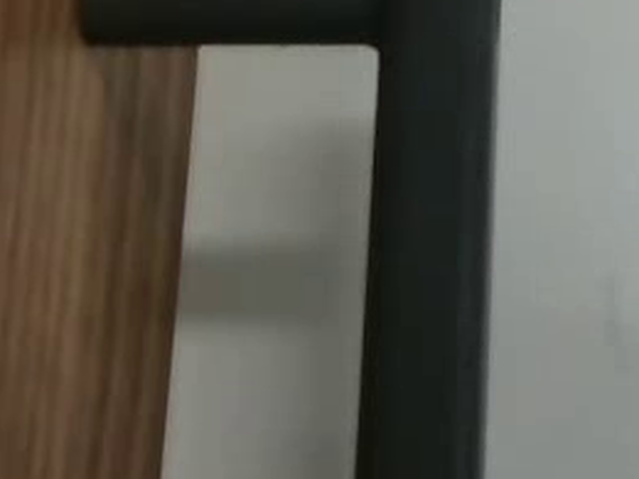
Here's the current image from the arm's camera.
What is the Euclidean distance between the spot at pixel (192, 133) and the spot at pixel (246, 239) (centimeters)? Round it. -> 2 centimetres
How far are the spot at pixel (340, 18) and the spot at pixel (183, 273) from each other (centimeters)? Round it. -> Best guess: 11 centimetres.
Which is the closer of the two, the spot at pixel (539, 153) or the spot at pixel (389, 224)? -> The spot at pixel (389, 224) sits closer.
Which one's nearer, the spot at pixel (394, 377) or the spot at pixel (192, 133)? -> The spot at pixel (394, 377), by the look of it.
how far away is the spot at pixel (246, 239) from the camera in this shot
Give it in centimeters. Round it. -> Maybe 27 centimetres.
